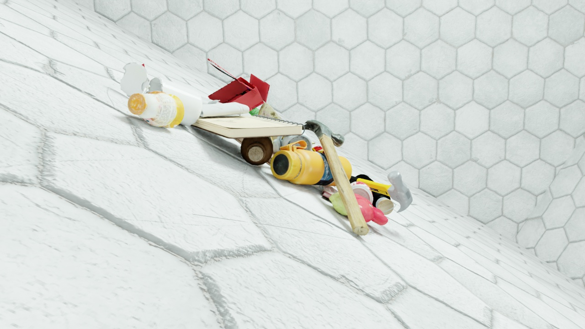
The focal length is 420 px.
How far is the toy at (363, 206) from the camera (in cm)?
88.3
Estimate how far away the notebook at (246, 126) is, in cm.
86.7
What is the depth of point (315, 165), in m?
0.91
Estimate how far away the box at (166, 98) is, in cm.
85.9
